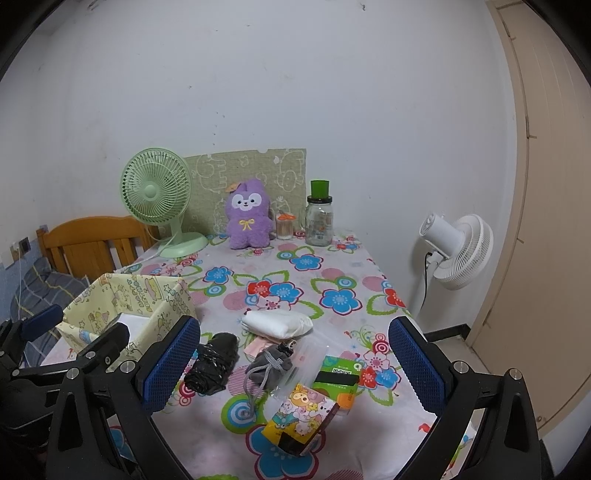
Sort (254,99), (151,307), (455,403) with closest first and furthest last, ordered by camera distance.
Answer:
(455,403), (151,307), (254,99)

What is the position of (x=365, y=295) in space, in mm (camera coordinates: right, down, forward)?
(144, 86, 436)

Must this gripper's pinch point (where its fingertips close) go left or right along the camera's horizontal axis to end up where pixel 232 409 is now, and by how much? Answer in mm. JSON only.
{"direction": "left", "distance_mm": 75}

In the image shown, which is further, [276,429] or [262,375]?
[262,375]

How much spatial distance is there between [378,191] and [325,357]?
645 millimetres

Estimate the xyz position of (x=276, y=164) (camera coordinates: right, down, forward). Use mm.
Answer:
(-55, -290, 704)

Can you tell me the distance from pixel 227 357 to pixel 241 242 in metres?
0.419

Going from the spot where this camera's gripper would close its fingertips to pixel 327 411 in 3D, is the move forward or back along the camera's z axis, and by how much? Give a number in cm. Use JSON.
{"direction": "forward", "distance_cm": 5.6}

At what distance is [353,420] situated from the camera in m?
0.205

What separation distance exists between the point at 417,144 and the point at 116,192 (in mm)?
1171

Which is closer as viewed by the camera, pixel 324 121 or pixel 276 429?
pixel 276 429

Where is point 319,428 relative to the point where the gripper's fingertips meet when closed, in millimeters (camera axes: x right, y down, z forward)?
(25, 137, 46)

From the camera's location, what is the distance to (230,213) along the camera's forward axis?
0.663 metres

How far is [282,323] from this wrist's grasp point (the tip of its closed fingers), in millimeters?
176

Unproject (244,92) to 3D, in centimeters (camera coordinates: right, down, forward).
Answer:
(-16.0, -51.8, 59.2)

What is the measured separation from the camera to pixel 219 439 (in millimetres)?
181

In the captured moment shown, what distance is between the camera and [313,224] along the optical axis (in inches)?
25.49

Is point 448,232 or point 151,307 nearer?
point 151,307

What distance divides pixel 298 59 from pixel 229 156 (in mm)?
411

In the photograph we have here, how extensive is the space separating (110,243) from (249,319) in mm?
873

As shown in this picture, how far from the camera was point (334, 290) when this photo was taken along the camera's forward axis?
45.8cm

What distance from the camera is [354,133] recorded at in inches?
26.12

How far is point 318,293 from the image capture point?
1.476ft

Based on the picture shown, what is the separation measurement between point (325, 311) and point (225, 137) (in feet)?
2.017

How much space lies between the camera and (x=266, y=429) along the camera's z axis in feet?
0.597

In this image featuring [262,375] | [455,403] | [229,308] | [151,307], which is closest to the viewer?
[455,403]

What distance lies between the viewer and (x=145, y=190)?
47.8 centimetres
